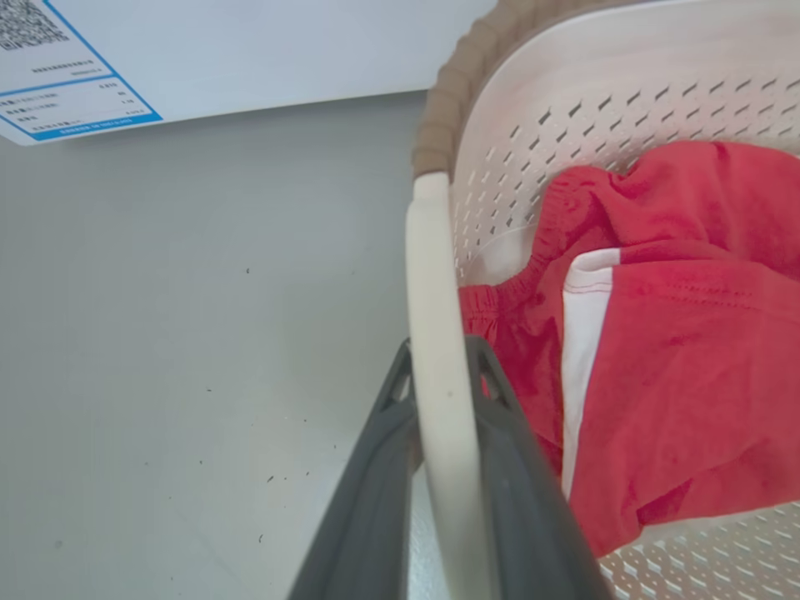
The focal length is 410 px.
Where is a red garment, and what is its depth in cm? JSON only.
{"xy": [715, 234], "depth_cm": 17.1}
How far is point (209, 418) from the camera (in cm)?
21.9
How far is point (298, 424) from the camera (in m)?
0.216
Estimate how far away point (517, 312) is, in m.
0.187
